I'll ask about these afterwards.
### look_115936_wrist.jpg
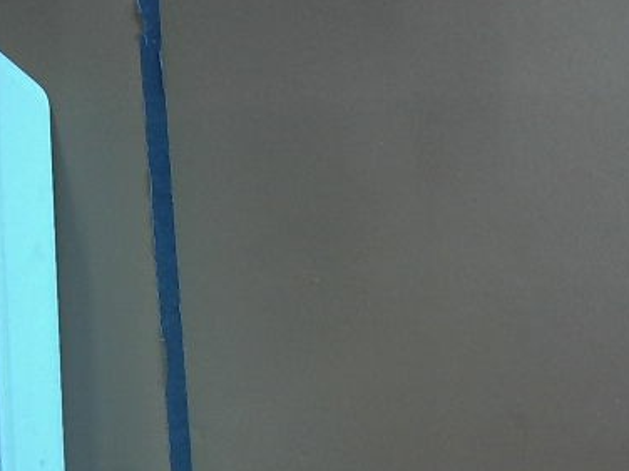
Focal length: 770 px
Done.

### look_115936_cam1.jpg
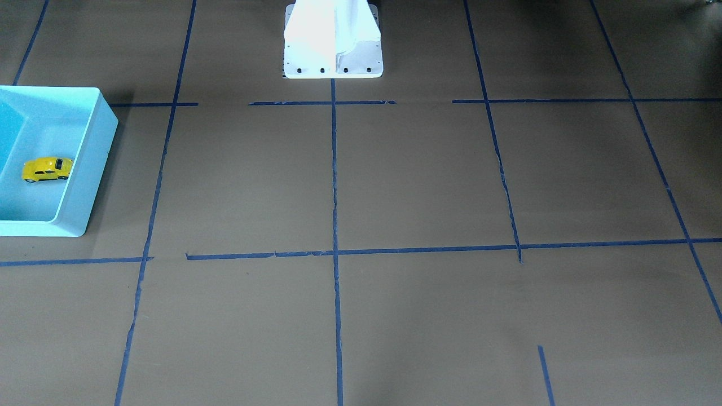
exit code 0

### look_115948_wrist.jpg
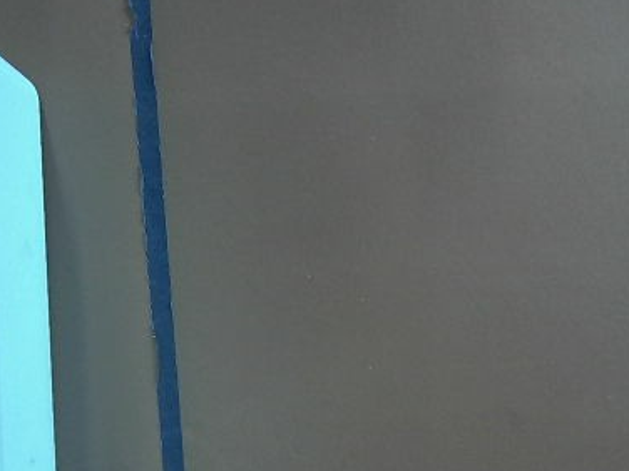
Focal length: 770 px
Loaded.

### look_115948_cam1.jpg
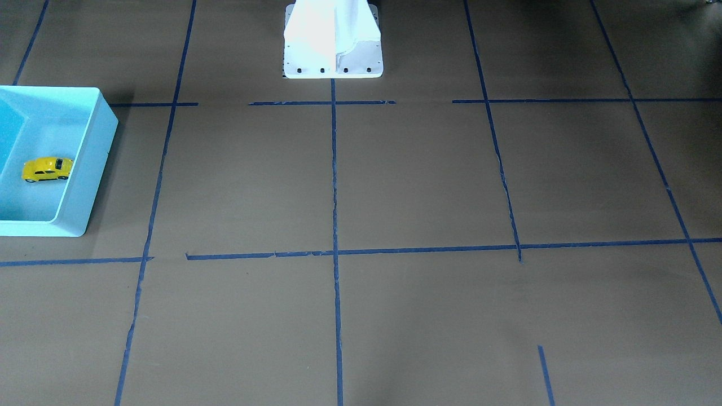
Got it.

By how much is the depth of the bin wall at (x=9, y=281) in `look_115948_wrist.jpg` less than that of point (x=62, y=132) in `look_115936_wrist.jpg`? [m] 0.062 m
